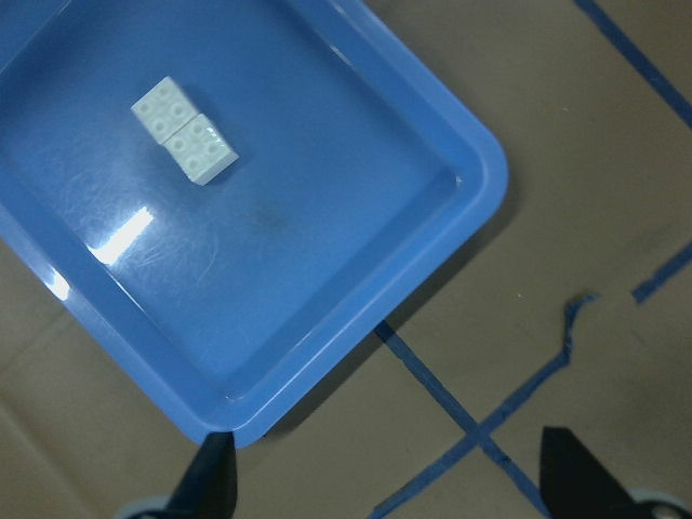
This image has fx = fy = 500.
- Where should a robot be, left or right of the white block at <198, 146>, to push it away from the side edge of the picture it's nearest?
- left
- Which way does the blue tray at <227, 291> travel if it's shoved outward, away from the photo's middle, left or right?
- left
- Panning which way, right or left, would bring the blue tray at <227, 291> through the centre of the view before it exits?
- left
